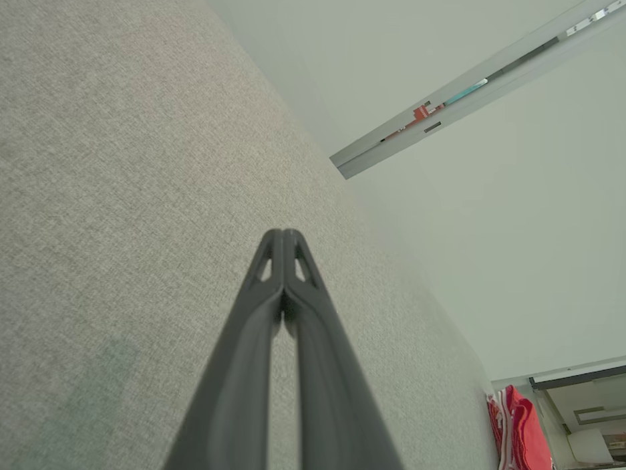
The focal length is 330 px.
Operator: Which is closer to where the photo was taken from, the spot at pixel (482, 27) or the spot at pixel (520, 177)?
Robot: The spot at pixel (482, 27)
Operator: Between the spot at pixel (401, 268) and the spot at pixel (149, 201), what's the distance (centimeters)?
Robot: 38.9 centimeters
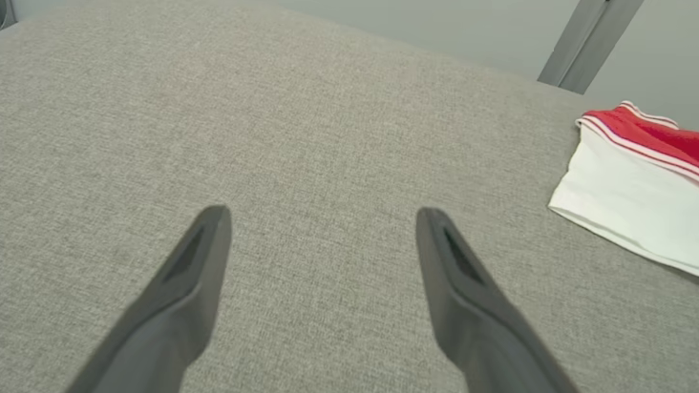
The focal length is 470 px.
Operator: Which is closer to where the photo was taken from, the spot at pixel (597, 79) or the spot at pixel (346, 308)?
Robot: The spot at pixel (346, 308)
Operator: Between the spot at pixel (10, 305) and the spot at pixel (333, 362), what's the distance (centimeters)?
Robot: 12.8 centimeters
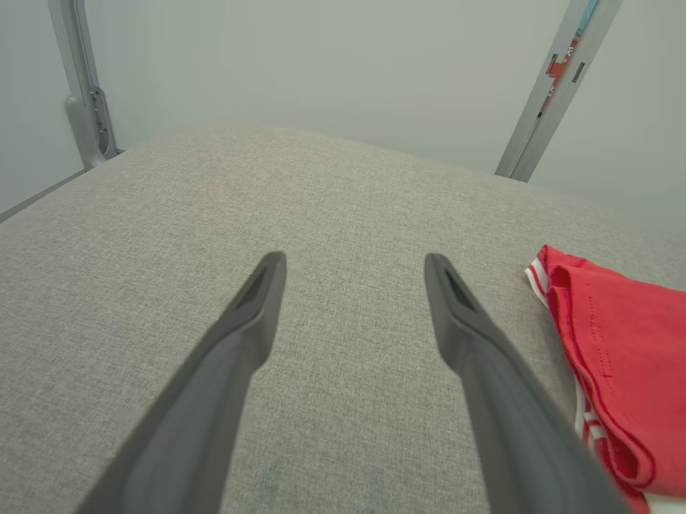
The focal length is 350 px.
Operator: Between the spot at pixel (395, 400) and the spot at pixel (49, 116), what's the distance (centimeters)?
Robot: 89.5 centimeters
